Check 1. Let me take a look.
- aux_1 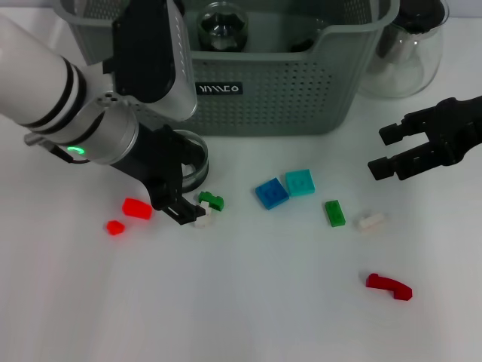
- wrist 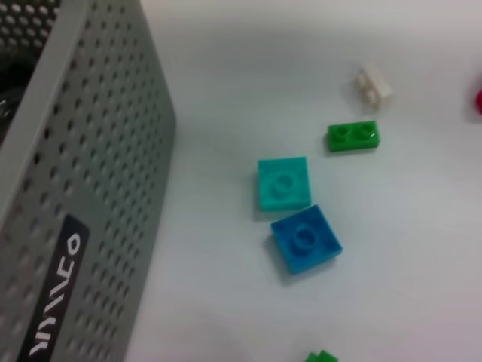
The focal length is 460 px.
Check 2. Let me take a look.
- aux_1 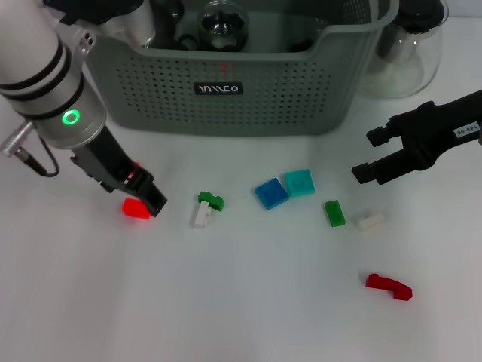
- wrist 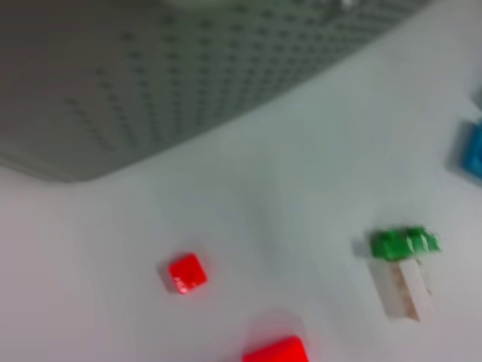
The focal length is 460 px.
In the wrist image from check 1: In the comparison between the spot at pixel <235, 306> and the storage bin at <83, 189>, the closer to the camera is the storage bin at <83, 189>.
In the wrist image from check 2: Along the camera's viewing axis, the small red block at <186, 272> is 22.9 centimetres out.
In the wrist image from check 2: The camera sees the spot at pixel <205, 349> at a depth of 23.4 centimetres.
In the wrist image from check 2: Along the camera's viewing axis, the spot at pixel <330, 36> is 18.4 centimetres out.
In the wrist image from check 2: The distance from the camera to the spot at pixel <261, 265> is 24.3 centimetres.
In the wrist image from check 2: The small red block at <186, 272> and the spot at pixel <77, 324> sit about 5.9 centimetres from each other.
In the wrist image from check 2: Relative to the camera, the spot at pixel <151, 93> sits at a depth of 14.6 centimetres.
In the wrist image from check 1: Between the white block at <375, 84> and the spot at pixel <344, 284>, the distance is 14.0 centimetres.
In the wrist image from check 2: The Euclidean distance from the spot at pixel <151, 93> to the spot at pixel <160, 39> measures 3.3 centimetres.
